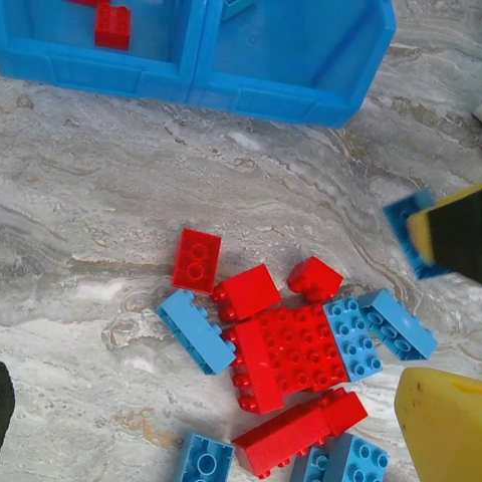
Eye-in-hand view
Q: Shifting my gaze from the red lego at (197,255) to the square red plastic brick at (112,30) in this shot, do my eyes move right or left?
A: left
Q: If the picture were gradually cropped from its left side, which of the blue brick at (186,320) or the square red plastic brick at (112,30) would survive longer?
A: the blue brick
